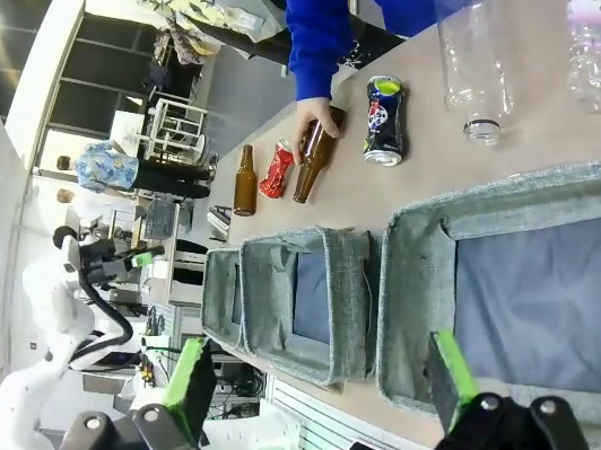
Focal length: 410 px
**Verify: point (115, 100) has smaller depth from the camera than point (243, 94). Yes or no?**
No

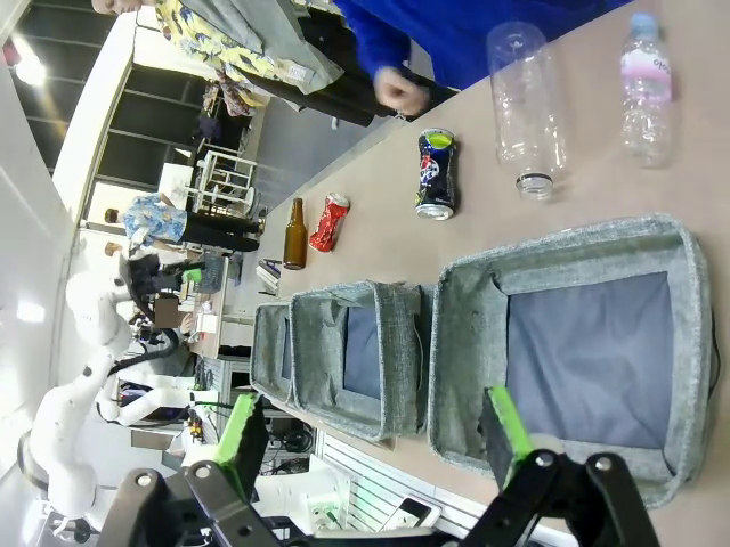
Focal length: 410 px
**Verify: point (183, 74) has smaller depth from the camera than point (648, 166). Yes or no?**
No

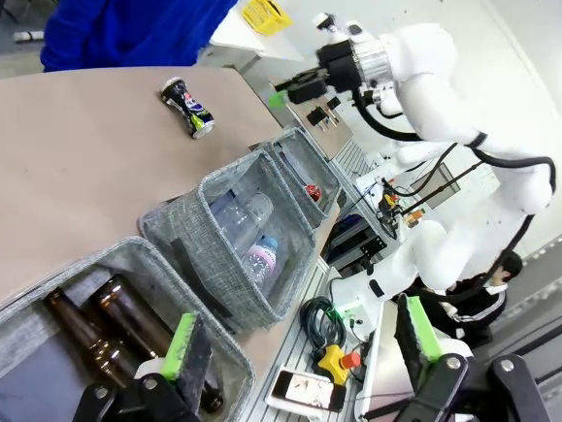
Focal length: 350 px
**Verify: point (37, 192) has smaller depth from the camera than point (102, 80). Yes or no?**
Yes

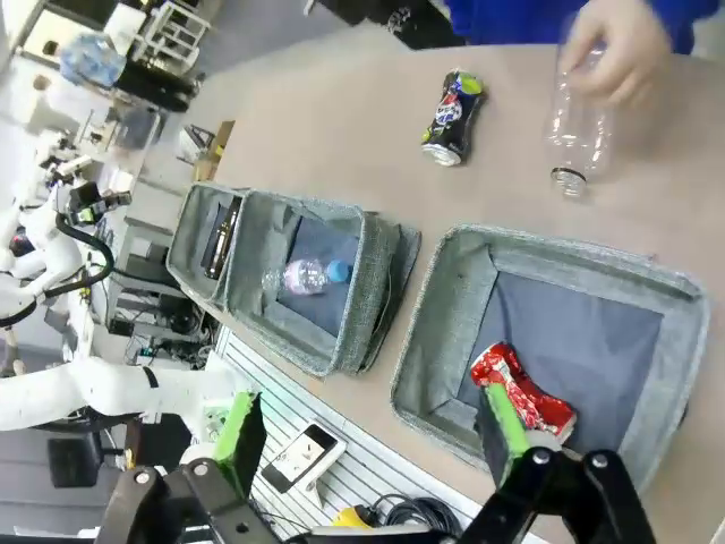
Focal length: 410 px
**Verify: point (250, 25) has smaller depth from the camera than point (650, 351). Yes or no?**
No

